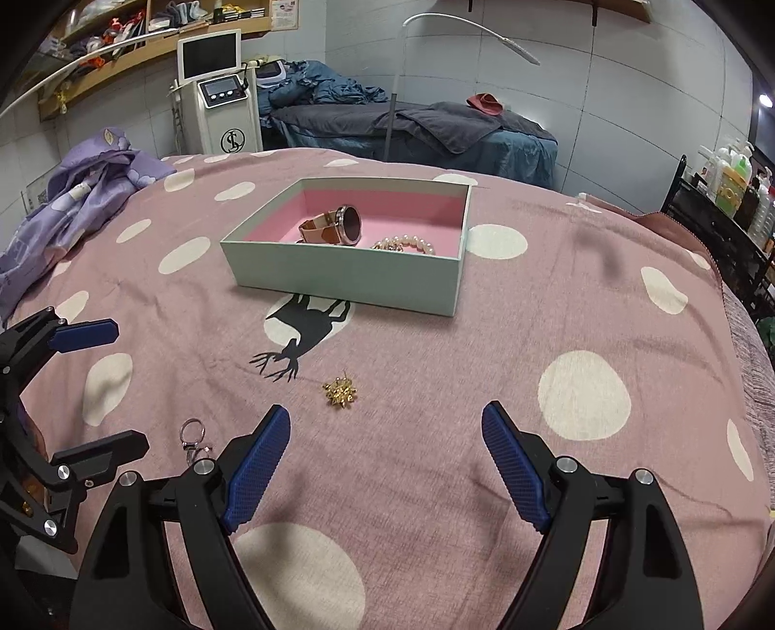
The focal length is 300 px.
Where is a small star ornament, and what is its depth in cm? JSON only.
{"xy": [340, 392], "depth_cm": 16.1}
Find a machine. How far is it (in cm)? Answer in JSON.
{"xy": [213, 103], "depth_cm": 90.2}
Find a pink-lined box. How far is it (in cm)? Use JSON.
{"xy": [265, 257], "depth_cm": 21.4}
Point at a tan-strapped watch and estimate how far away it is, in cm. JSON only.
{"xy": [337, 226], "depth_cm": 25.8}
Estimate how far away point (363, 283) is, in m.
0.207
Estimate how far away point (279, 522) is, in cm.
10.9
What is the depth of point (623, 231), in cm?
28.0
